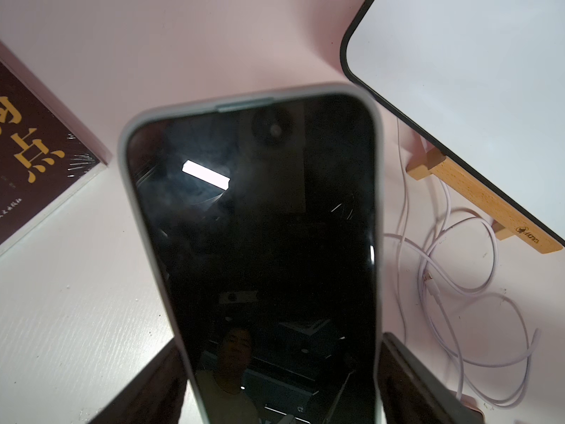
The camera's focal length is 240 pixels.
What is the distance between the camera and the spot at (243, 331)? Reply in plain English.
The spot at (243, 331) appears at a camera distance of 8.2 cm.
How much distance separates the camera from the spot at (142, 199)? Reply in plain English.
Relative to the camera, the spot at (142, 199) sits at a depth of 6.9 cm.
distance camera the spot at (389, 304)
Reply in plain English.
The spot at (389, 304) lies at roughly 27.8 cm from the camera.
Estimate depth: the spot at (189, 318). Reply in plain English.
The spot at (189, 318) appears at a camera distance of 8.1 cm.
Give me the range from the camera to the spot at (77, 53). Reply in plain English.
The distance between the lens and the spot at (77, 53) is 20.2 cm.
